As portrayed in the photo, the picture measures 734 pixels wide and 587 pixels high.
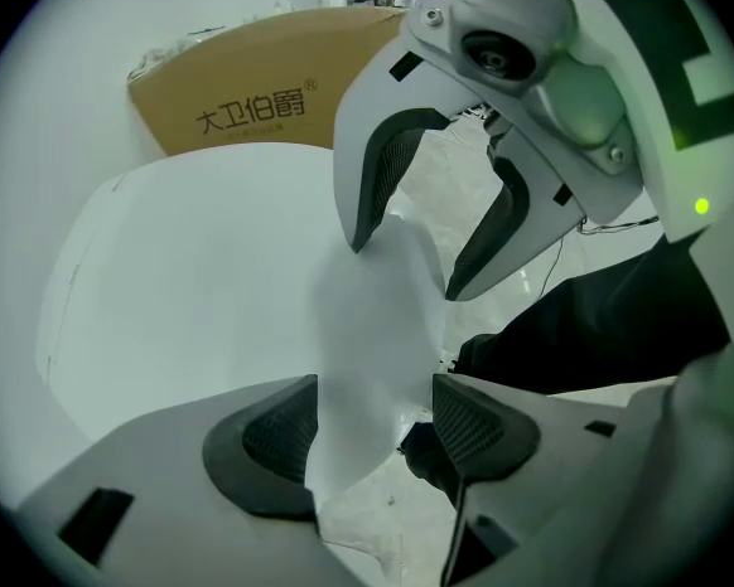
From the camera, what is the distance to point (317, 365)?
105 millimetres

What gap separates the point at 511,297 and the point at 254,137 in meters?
1.057

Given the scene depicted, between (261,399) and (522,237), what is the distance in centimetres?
12.0

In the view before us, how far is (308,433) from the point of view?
0.246ft

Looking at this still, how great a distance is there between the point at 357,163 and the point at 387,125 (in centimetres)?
2.3

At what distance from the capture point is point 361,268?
11.4 cm

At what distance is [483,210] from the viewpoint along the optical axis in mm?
743

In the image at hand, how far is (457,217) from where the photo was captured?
2.359 ft

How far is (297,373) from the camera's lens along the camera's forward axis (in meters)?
0.105

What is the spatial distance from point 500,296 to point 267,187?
79.1 centimetres

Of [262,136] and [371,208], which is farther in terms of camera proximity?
[262,136]

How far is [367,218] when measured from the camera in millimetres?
100

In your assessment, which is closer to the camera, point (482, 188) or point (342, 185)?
point (342, 185)

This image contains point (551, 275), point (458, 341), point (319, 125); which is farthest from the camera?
point (551, 275)

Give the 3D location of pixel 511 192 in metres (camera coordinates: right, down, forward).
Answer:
(0.059, -0.041, 0.060)

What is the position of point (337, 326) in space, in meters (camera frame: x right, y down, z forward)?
(-0.017, 0.019, 0.110)

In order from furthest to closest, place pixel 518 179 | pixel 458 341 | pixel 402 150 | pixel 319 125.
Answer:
pixel 458 341 → pixel 319 125 → pixel 402 150 → pixel 518 179

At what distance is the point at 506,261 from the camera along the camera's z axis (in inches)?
3.16

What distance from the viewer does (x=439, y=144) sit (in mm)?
944

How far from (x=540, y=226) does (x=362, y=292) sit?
94mm

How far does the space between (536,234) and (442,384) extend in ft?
0.256

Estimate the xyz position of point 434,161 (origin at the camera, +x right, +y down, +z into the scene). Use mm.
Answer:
(362, -715, 864)

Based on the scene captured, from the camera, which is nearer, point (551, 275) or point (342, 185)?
point (342, 185)
